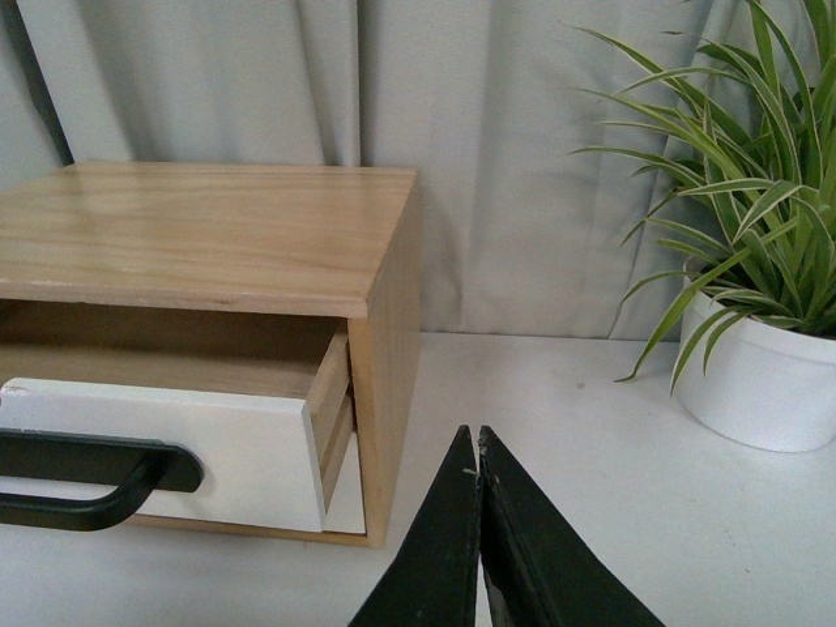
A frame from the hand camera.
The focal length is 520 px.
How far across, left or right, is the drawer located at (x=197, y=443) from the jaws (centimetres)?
left: 10.8
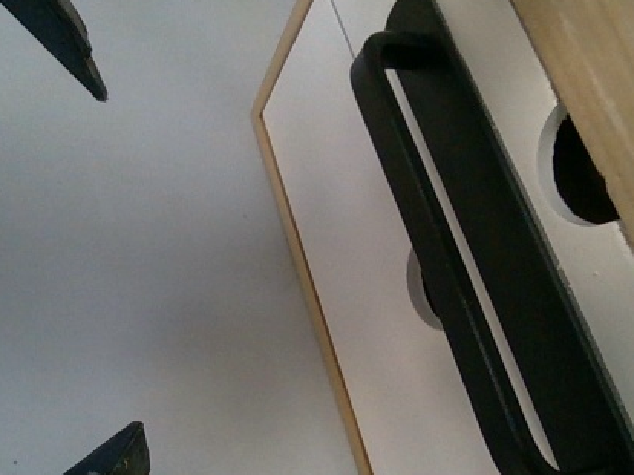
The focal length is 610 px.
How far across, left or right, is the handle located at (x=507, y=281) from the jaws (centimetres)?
right: 4.8
